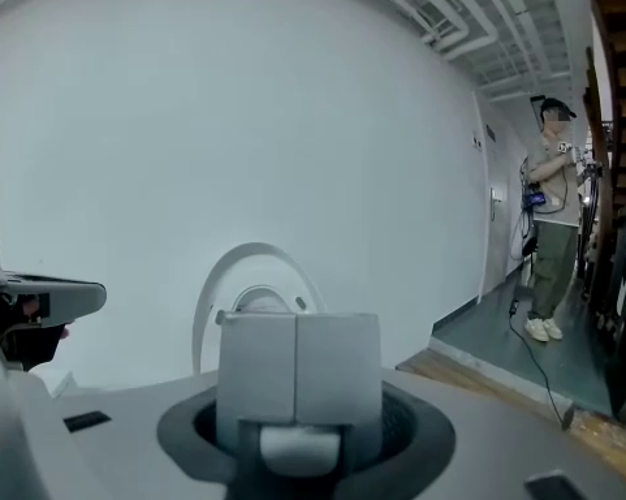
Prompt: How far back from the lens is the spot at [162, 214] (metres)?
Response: Approximately 0.486 metres.

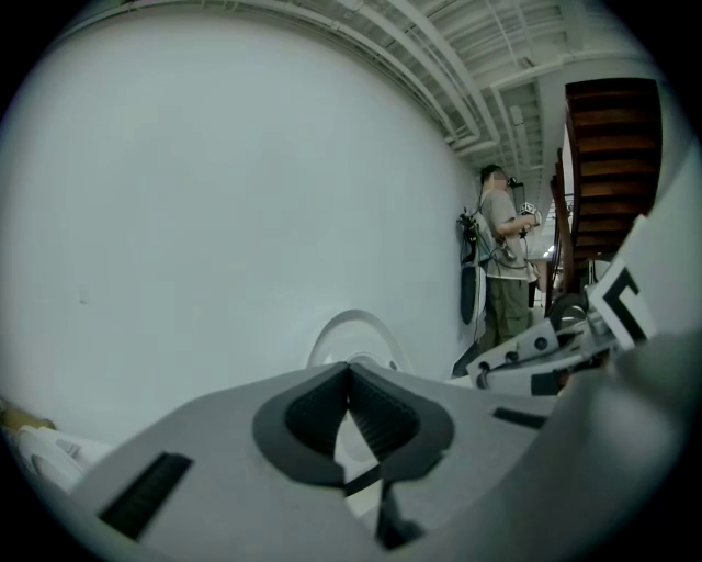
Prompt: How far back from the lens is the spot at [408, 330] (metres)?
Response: Approximately 0.740 metres.

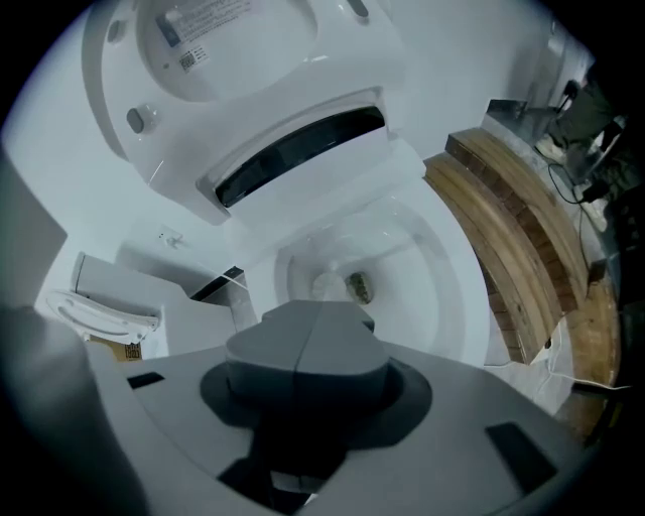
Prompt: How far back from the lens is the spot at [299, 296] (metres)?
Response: Approximately 0.337 metres.

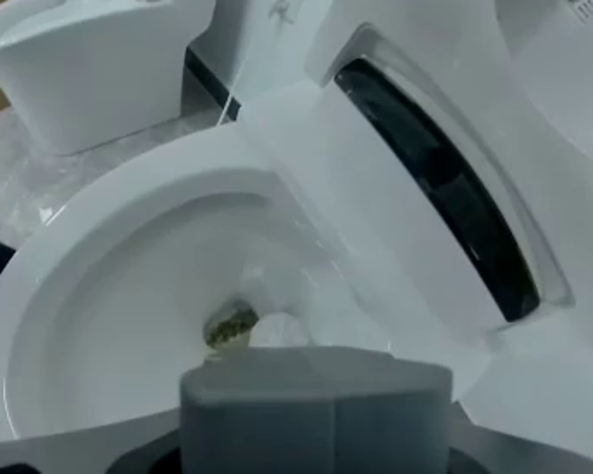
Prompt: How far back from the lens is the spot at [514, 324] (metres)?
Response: Approximately 0.188 metres.

